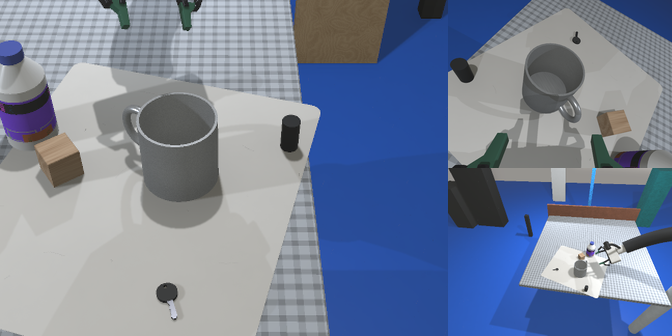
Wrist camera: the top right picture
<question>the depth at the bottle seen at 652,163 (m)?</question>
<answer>~0.18 metres</answer>
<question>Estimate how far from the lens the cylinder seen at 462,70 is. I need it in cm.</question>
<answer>~22 centimetres</answer>
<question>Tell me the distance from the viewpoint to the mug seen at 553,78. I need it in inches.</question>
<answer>~12 inches</answer>
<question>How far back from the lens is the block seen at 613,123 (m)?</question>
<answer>~0.25 metres</answer>
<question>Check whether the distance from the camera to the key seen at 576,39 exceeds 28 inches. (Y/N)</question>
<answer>N</answer>
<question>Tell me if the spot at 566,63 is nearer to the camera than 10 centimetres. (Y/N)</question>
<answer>N</answer>
